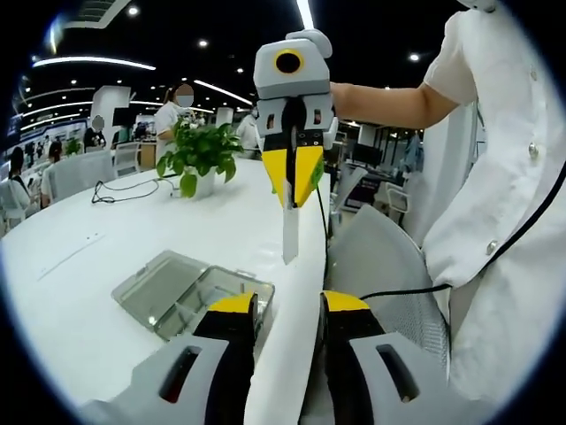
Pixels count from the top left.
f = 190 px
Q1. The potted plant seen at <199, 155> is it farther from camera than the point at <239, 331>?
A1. Yes

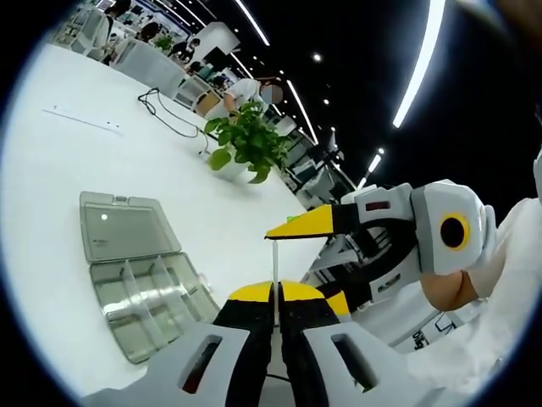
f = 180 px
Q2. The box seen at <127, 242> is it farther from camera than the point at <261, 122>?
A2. No

